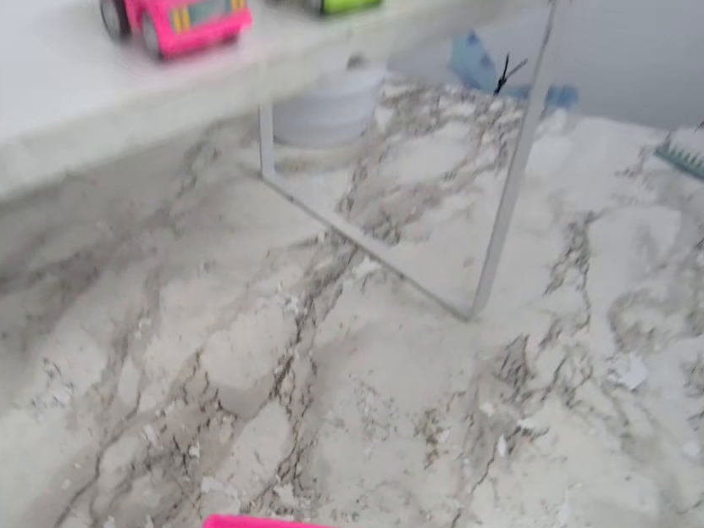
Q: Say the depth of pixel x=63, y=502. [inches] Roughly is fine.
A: 9
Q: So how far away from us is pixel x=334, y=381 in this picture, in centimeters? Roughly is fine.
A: 30
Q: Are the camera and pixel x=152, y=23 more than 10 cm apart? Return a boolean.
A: True
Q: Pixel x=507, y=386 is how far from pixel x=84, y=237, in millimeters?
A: 282
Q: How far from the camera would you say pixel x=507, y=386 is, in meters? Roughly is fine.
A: 0.31
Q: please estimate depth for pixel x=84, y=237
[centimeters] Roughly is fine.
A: 38
